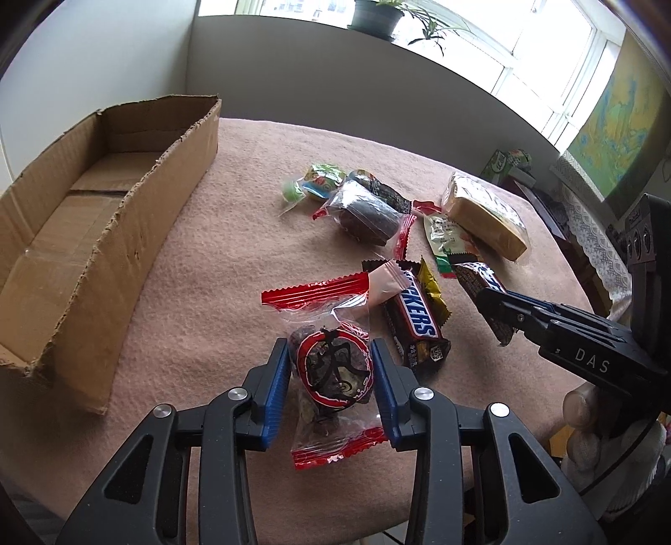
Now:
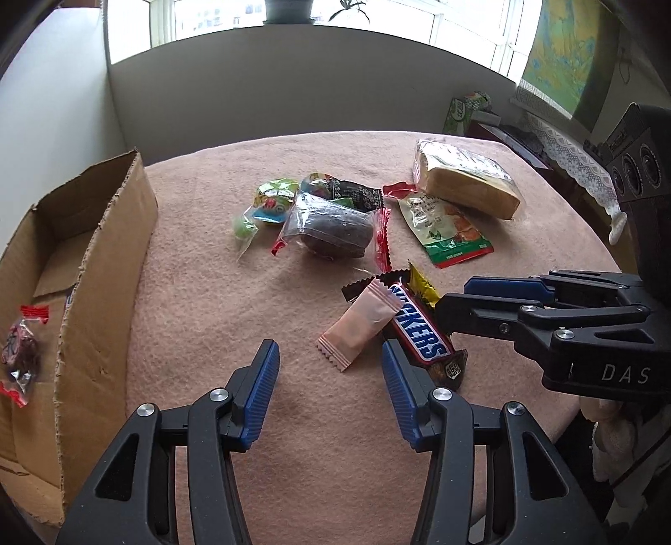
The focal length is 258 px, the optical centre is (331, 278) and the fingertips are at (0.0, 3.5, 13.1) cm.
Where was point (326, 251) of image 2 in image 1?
[356, 231]
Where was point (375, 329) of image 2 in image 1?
[382, 298]
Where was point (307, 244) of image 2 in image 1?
[342, 221]
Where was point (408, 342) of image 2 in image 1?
[406, 316]
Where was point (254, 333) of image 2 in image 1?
[280, 273]
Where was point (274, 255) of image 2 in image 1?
[312, 220]
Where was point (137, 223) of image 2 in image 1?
[200, 157]
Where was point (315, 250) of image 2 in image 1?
[348, 228]
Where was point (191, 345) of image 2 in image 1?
[222, 266]
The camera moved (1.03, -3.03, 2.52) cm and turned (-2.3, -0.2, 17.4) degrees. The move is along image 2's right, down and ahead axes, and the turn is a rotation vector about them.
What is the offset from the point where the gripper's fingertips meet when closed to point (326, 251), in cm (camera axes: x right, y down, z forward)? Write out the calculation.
In image 1: (356, 231)
Lens distortion: small
With the camera's turn undone = (356, 231) rotated by (2.3, 0.2, -17.4) degrees = (340, 215)
Parallax in y = 215 - 251 = -36 px
Pixels from centre = 215 - 278 = -63 px
Depth = (focal length * move down - pixels from centre * move ahead) / parallax = (258 * (-3.03) - (-63) * 2.52) / (-36) = (-781.74 - (-158.76)) / (-36) = -622.98 / (-36) = 17.3 cm
Right of the camera = (x - centre x) * depth / focal length = (326 - 331) * 17.3 / 258 = -0.3 cm
Down from the camera = (y - centre y) * depth / focal length = (251 - 278) * 17.3 / 258 = -1.8 cm
From the fingertips = (right, down, depth) - fingertips = (-0.3, -1.8, 17.3) - (0.0, 3.5, 13.1) = (-0.3, -5.3, 4.2) cm
Between the fingers? no
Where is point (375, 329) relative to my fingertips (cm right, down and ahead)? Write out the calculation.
In image 1: (382, 298)
Lens distortion: small
With the camera's turn undone = (382, 298) rotated by (2.3, 0.2, -17.4) degrees = (385, 271)
Parallax in y = 271 - 329 = -58 px
Pixels from centre = 271 - 278 = -7 px
Depth = (focal length * move down - pixels from centre * move ahead) / parallax = (258 * (-3.03) - (-7) * 2.52) / (-58) = (-781.74 - (-17.64)) / (-58) = -764.1 / (-58) = 13.2 cm
Right of the camera = (x - centre x) * depth / focal length = (375 - 331) * 13.2 / 258 = 2.3 cm
Down from the camera = (y - centre y) * depth / focal length = (329 - 278) * 13.2 / 258 = 2.6 cm
From the fingertips = (right, down, depth) - fingertips = (2.3, 2.6, 13.2) - (0.0, 3.5, 13.1) = (2.3, -0.9, 0.1) cm
Between the fingers? maybe
